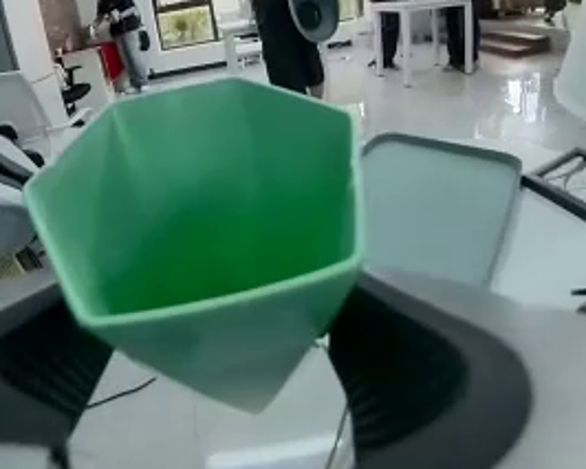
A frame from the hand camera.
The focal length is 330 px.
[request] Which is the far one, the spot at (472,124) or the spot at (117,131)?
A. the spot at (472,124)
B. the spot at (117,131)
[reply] A. the spot at (472,124)
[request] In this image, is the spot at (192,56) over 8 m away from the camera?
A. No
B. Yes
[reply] A. No
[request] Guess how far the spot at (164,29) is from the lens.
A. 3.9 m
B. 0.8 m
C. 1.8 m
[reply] A. 3.9 m
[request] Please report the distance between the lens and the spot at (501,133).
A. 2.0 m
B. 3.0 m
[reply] A. 2.0 m
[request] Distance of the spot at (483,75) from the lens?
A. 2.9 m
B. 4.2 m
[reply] A. 2.9 m
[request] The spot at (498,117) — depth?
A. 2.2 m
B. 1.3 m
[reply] A. 2.2 m
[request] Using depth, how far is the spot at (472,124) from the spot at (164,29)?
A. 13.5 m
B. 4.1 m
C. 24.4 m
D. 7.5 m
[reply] B. 4.1 m
